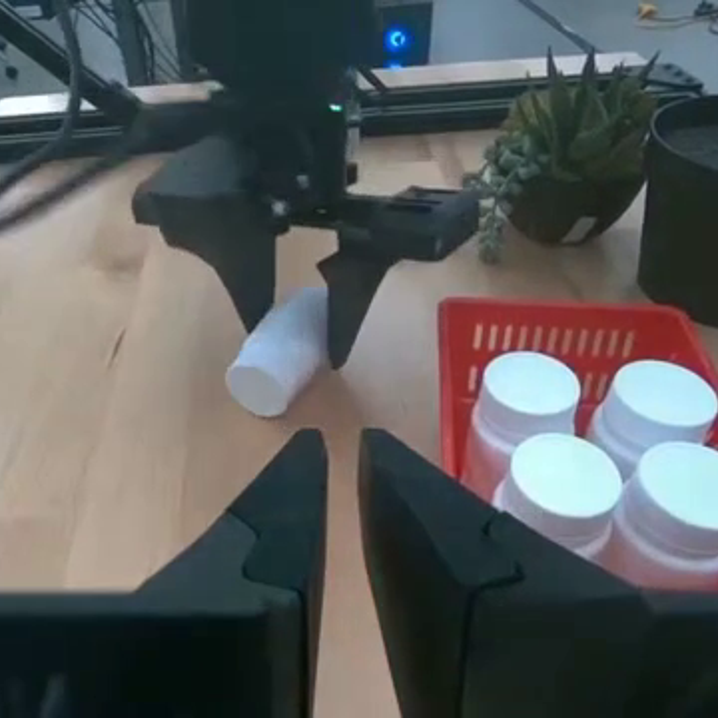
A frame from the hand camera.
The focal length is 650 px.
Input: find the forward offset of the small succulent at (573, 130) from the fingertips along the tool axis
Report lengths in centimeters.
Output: 31.7 cm
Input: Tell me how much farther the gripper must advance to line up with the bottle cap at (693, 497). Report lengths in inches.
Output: 3.2 in
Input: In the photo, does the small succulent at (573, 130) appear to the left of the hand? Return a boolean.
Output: false
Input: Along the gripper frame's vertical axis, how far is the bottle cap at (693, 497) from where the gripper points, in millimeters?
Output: 58 mm down
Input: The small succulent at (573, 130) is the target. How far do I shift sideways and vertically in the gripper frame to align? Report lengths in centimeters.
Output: 16.2 cm to the right, then 4.7 cm up
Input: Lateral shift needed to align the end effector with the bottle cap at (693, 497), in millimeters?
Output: 119 mm to the right
